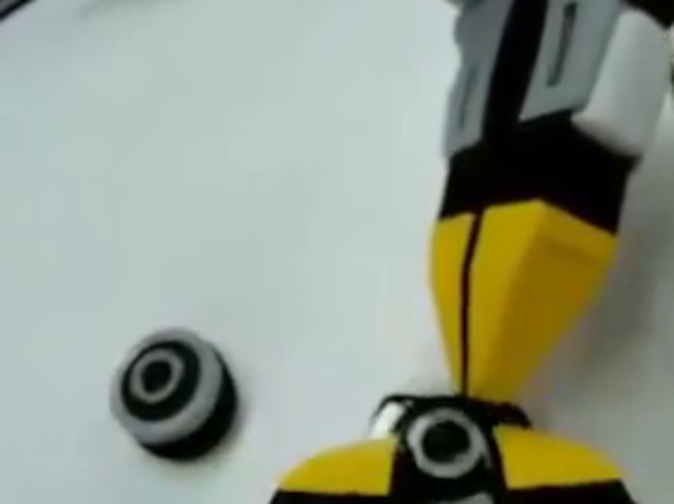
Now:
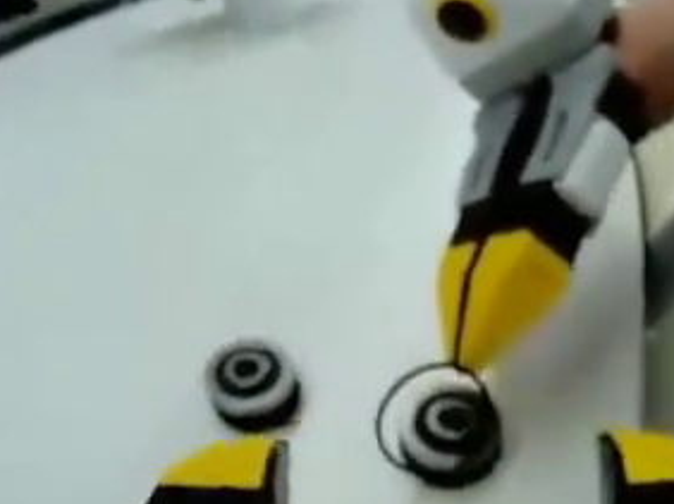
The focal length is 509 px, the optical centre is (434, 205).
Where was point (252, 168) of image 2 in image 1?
[192, 108]
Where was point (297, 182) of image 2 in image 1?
[242, 115]
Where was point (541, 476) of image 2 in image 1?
hidden
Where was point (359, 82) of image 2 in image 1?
out of view
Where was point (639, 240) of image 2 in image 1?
[671, 135]
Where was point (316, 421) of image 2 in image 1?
[260, 435]
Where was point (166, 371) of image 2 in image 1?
[87, 380]
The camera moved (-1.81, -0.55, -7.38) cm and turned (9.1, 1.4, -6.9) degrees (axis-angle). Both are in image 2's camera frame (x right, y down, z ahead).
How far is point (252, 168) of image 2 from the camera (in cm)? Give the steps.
Same point in image 1: (192, 108)
Lens distortion: too large to triangulate
Depth by eye: about 38.8 cm
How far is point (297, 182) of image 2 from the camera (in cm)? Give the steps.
Same point in image 1: (242, 115)
Lens distortion: too large to triangulate
Depth by eye: about 37.0 cm
